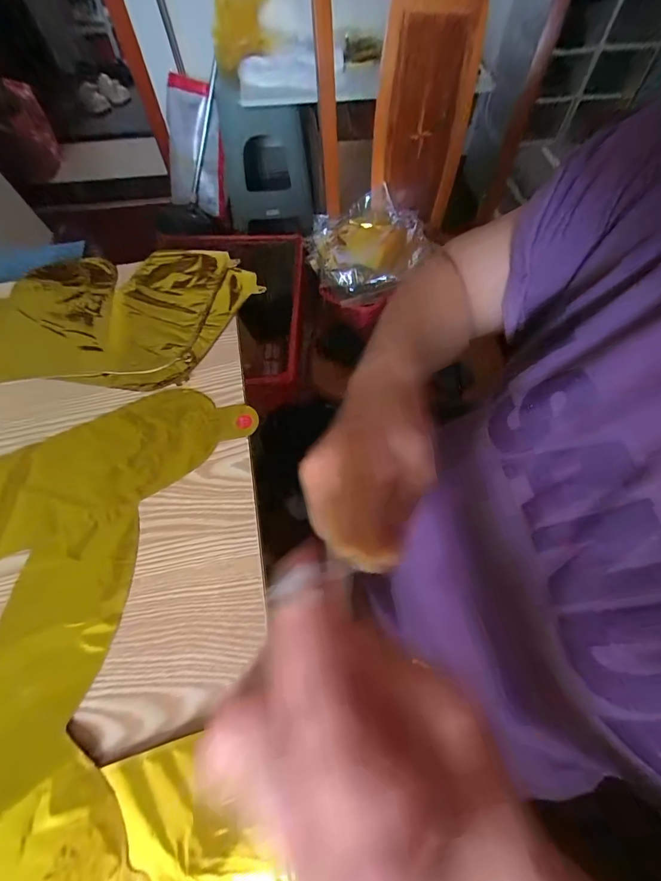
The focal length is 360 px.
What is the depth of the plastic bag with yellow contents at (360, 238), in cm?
80.6
